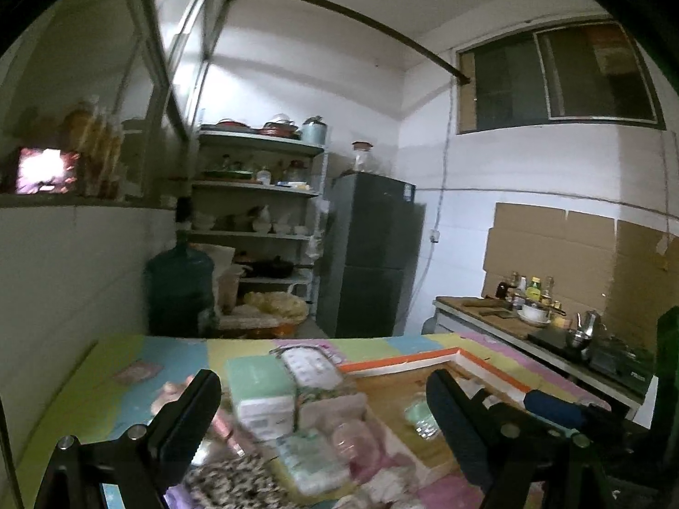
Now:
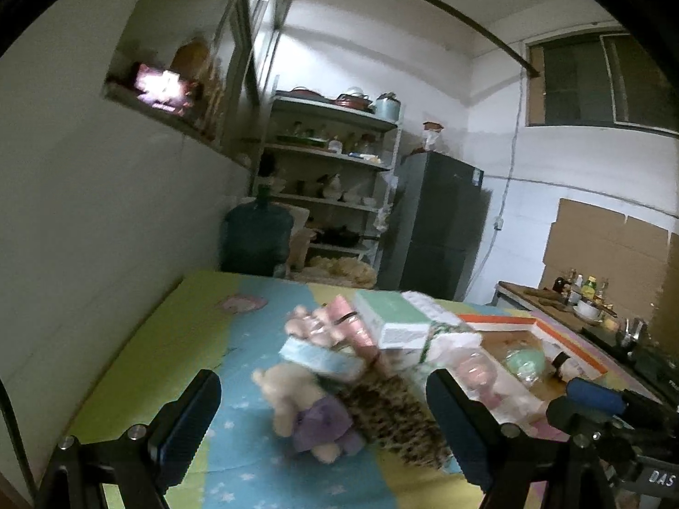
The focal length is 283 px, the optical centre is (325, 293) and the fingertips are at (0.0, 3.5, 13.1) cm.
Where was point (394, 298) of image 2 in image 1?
[266, 363]
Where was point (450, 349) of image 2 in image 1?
[324, 416]
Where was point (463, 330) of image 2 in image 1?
[338, 394]
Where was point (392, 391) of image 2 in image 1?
[243, 471]
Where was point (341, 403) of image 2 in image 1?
[185, 487]
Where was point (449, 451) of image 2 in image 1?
out of view
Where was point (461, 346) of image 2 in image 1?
[338, 411]
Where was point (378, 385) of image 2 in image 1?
[228, 466]
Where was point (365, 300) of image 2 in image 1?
[230, 371]
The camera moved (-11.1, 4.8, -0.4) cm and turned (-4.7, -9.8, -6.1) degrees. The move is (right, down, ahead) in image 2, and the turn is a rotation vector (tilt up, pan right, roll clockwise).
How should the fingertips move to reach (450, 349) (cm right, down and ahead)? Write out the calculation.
In image 1: (324, 416)
Lens distortion: too large to triangulate
Depth by eye ≈ 31.3 cm
Right of the camera ≈ 15.1 cm
Down from the camera ≈ 6.7 cm
Offset = (right, down, depth) - fingertips = (15.1, 6.7, 31.3) - (0.0, 3.5, 13.1) = (15.1, 3.2, 18.2) cm
Between the fingers? no
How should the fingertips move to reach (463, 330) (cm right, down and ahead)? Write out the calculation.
In image 1: (338, 394)
Lens distortion: too large to triangulate
Depth by eye ≈ 31.4 cm
Right of the camera ≈ 16.8 cm
Down from the camera ≈ 4.6 cm
Offset = (right, down, depth) - fingertips = (16.8, 4.6, 31.4) - (0.0, 3.5, 13.1) = (16.8, 1.1, 18.3) cm
Between the fingers? no
